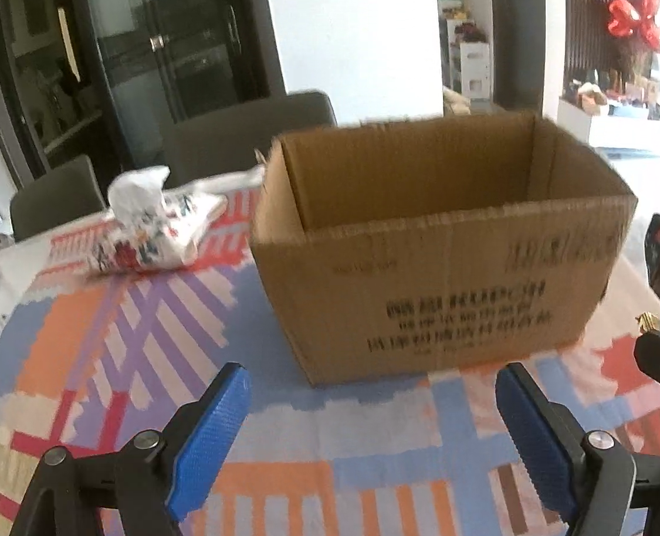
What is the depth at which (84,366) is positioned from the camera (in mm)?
335

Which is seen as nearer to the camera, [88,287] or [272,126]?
[88,287]

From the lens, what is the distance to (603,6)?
1335 millimetres

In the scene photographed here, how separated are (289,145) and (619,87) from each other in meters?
2.556

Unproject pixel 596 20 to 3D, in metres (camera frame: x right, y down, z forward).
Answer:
(1.656, -1.636, 1.425)

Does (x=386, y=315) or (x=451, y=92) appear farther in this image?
(x=451, y=92)

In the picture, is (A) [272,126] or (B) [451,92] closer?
(A) [272,126]

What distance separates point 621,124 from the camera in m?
1.522

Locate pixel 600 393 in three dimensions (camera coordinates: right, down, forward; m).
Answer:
(0.206, 0.098, 0.208)

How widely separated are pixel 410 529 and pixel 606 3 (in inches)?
109.32

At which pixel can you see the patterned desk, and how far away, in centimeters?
[102, 342], 36.0 centimeters

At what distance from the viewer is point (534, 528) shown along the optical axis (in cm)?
15.4

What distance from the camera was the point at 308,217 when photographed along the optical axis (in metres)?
0.330

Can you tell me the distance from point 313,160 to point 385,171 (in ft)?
0.203

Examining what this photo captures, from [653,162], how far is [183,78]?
2.989 m

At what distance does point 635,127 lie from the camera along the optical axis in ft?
4.999

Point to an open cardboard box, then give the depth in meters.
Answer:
[436, 248], 0.175 meters

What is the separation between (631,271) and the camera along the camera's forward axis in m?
0.286

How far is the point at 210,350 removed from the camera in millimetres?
325
